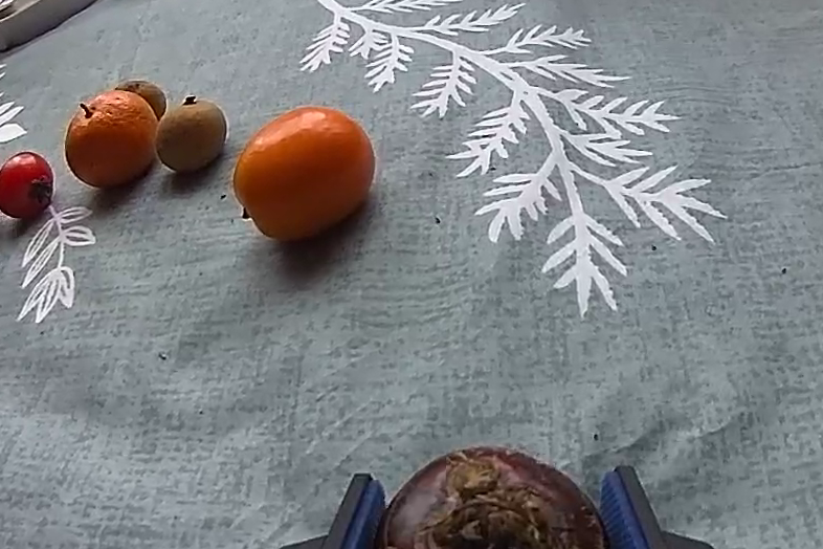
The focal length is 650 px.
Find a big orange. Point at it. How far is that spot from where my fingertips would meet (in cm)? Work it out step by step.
Where the fingertips would meet: at (496, 503), depth ~ 12.9 cm
Big orange: at (307, 170), depth ~ 16.7 cm
Forward = object depth - fingertip depth = 16.7 - 12.9 = 3.8 cm
Right of the fingertips ~ -5.1 cm
Down from the fingertips ~ -7.9 cm
Distance = sqrt(forward**2 + right**2 + down**2) = sqrt(3.8**2 + (-5.1)**2 + (-7.9)**2) = 10.1 cm
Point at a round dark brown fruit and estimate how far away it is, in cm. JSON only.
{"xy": [493, 548], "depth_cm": 9.9}
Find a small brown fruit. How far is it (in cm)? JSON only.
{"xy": [196, 127], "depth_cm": 20.9}
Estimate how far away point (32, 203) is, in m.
0.219
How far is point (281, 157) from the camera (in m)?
0.166
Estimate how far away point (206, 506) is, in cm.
13.1
